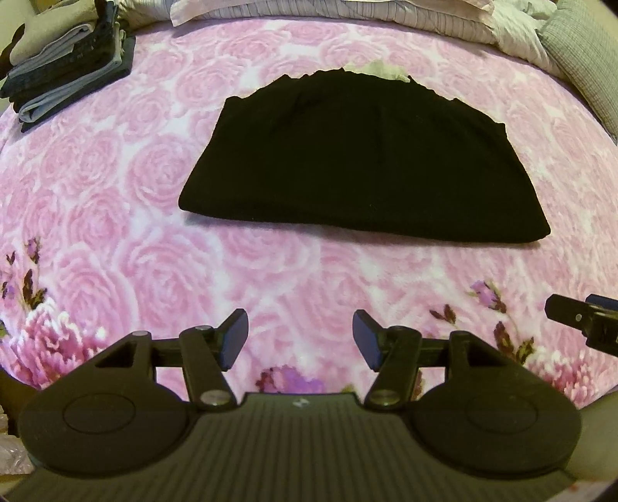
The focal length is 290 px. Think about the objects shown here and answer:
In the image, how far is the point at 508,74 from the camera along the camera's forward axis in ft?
1.53

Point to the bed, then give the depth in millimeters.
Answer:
(96,201), 330 millimeters

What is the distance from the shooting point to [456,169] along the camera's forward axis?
334mm

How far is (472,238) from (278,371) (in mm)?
263

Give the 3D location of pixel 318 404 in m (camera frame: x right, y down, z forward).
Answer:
(0.004, 0.036, 0.060)

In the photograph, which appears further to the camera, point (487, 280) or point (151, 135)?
point (151, 135)

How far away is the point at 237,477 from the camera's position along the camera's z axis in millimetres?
37

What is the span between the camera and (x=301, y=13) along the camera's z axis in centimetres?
49.4

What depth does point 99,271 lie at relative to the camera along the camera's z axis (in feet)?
0.95

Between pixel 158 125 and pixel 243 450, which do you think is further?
pixel 158 125

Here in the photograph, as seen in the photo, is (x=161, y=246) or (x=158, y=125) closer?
(x=161, y=246)

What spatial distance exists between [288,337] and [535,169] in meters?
0.48

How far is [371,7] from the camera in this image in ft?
1.52

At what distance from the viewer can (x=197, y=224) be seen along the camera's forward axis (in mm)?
312

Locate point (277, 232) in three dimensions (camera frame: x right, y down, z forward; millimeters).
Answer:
(-23, -16, 305)

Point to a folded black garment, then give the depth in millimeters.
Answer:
(367, 162), 337 millimeters

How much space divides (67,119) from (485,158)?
2.502 feet

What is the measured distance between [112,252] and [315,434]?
34.2cm

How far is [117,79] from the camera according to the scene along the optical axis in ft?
1.46
